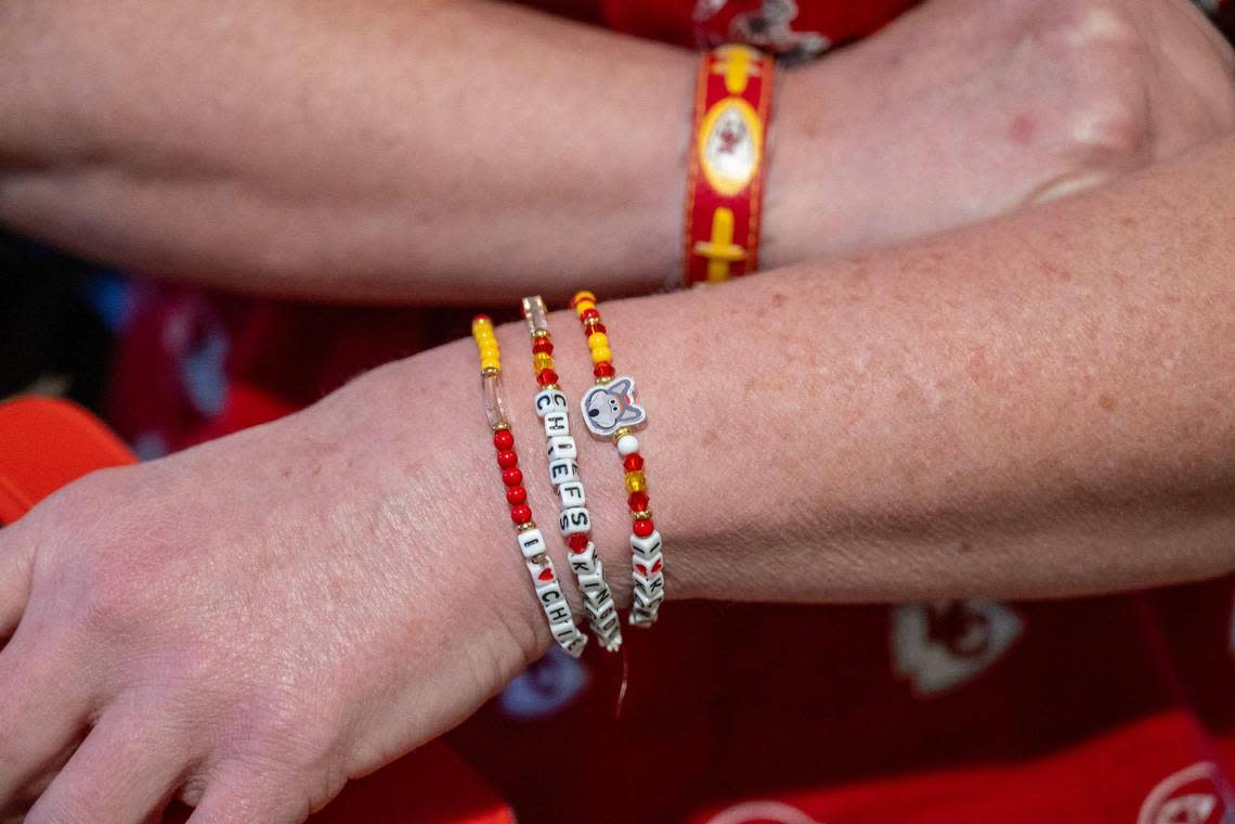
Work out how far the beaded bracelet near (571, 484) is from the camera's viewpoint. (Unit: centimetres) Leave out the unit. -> 25.2
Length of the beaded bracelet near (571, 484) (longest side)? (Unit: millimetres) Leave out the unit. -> 62
